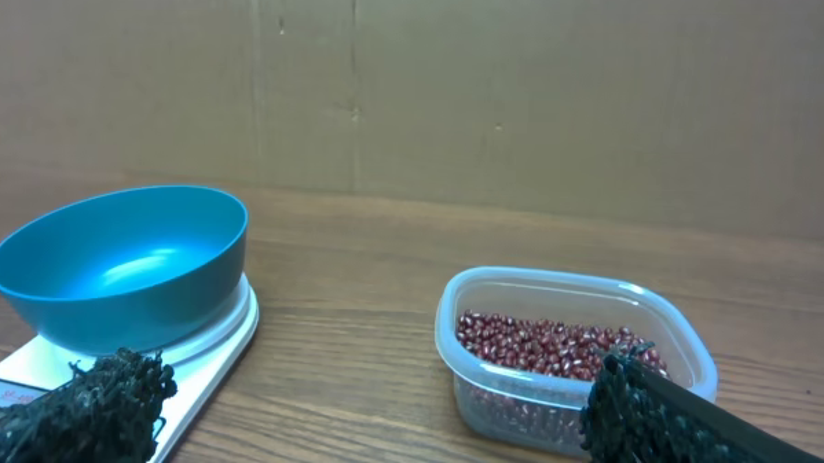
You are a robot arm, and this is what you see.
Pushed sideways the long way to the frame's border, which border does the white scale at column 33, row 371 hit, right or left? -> right
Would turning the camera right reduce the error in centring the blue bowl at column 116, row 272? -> no
